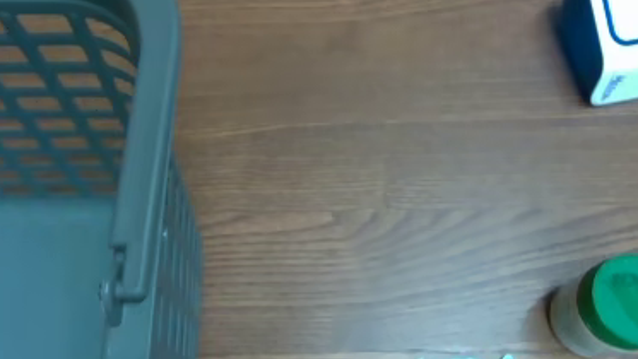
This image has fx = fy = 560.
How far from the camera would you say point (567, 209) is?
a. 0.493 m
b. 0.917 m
a
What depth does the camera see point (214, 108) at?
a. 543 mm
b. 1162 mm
a
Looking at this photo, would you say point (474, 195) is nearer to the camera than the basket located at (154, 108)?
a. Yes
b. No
b
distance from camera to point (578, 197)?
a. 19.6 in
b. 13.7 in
a
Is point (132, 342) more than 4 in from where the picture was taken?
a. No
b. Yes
b
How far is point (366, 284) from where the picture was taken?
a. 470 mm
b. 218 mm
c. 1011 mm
a
